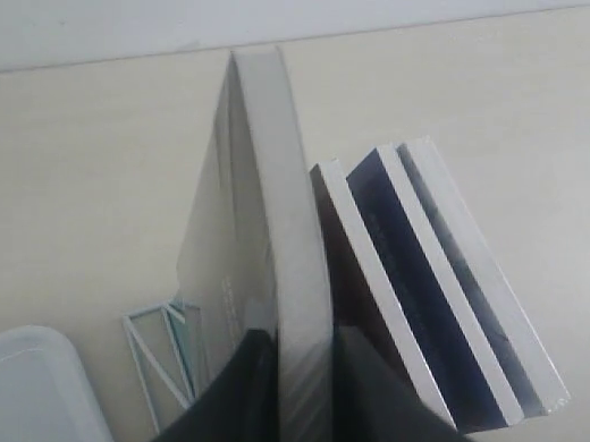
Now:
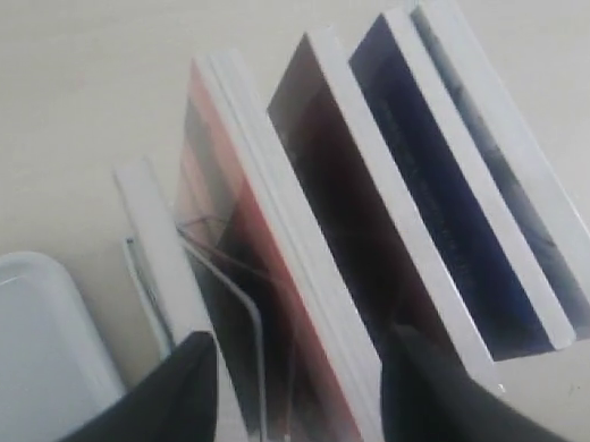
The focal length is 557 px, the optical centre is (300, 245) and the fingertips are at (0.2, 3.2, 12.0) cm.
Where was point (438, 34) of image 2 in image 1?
[417, 166]
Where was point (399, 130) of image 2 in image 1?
[385, 240]
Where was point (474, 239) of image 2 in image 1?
[444, 330]
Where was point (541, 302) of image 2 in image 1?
[497, 387]
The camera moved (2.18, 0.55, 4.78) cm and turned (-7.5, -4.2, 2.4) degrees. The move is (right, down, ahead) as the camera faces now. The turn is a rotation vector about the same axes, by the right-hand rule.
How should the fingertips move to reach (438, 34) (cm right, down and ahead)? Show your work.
In image 1: (417, 166)
Lens distortion: small
Corrected for the turn = (417, 166) rotated by (7.5, 4.2, -2.4) degrees = (459, 82)
Parallax in y = 82 - 34 = 48 px
Pixels from centre = 82 - 245 = -163 px
Depth = (focal length * move down - pixels from centre * move ahead) / parallax = (557 * 0.55 - (-163) * 4.78) / 48 = (306.35 - (-779.14)) / 48 = 1085.49 / 48 = 22.6 cm
Right of the camera = (x - centre x) * depth / focal length = (438 - 300) * 22.6 / 557 = 5.6 cm
Down from the camera = (y - centre y) * depth / focal length = (34 - 245) * 22.6 / 557 = -8.6 cm
From the fingertips = (right, down, depth) - fingertips = (5.6, -8.6, 22.6) - (0.2, 3.2, 12.0) = (5.4, -11.8, 10.6) cm
Between the fingers? no
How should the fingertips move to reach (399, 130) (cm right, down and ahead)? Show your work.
In image 1: (385, 240)
Lens distortion: small
Corrected for the turn = (385, 240) rotated by (7.5, 4.2, -2.4) degrees = (427, 161)
Parallax in y = 161 - 130 = 31 px
Pixels from centre = 161 - 245 = -84 px
Depth = (focal length * move down - pixels from centre * move ahead) / parallax = (557 * 0.55 - (-84) * 4.78) / 31 = (306.35 - (-401.52)) / 31 = 707.87 / 31 = 22.8 cm
Right of the camera = (x - centre x) * depth / focal length = (399 - 300) * 22.8 / 557 = 4.1 cm
Down from the camera = (y - centre y) * depth / focal length = (130 - 245) * 22.8 / 557 = -4.7 cm
From the fingertips = (right, down, depth) - fingertips = (4.1, -4.7, 22.8) - (0.2, 3.2, 12.0) = (3.9, -7.9, 10.8) cm
Between the fingers? no
